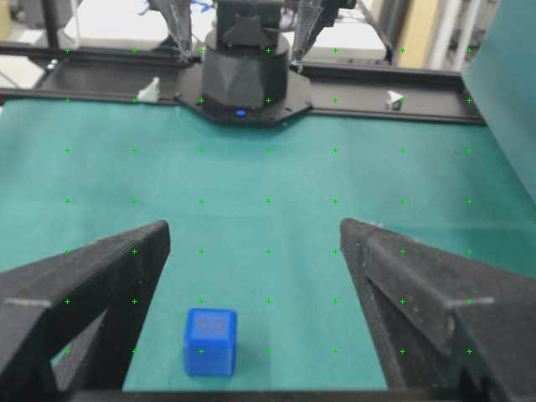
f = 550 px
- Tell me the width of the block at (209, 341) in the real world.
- Maybe 3.9 cm.
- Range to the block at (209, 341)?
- Approximately 40.8 cm.
